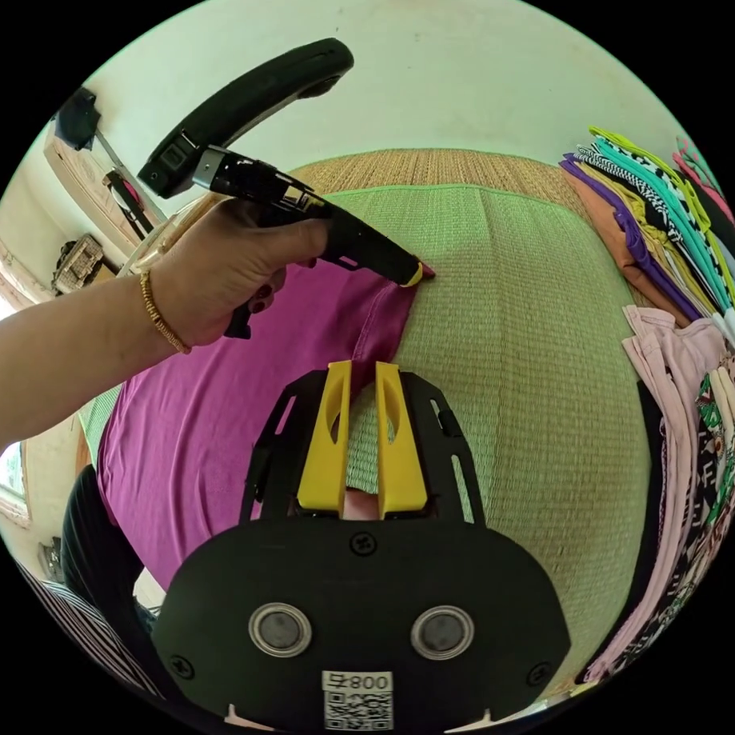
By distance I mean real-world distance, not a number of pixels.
* **distance between the spot at (546, 444) and the spot at (222, 463):** 10.6in
* **camera proximity the spot at (546, 444) vs the spot at (417, 429):** the spot at (417, 429)
* **closer: the spot at (389, 381) or the spot at (360, 476):** the spot at (389, 381)
